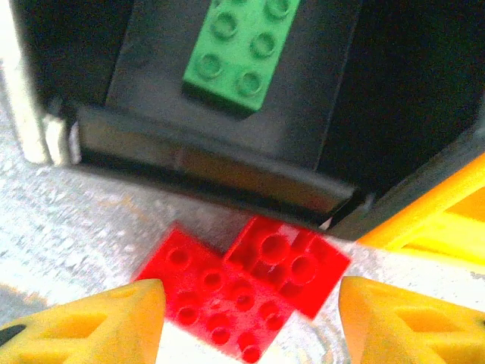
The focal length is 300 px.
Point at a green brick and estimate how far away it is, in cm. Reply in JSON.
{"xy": [239, 45], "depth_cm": 11.2}
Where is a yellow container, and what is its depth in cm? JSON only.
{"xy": [442, 227], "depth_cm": 11.4}
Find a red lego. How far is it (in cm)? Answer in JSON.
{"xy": [286, 257], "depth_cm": 12.5}
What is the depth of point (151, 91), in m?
0.12
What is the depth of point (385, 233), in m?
0.11
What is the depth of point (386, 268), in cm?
16.1
